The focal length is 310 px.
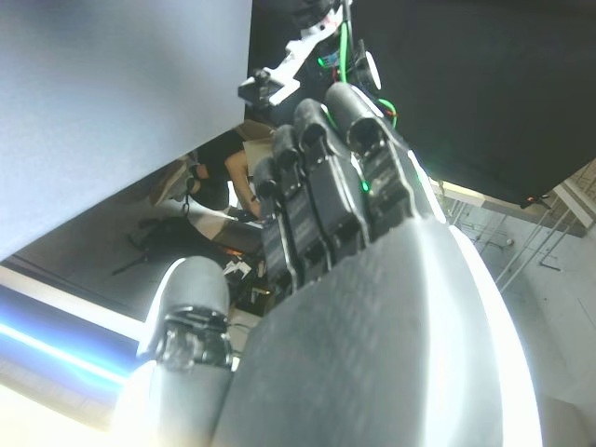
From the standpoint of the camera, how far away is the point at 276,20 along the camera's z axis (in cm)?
74.7
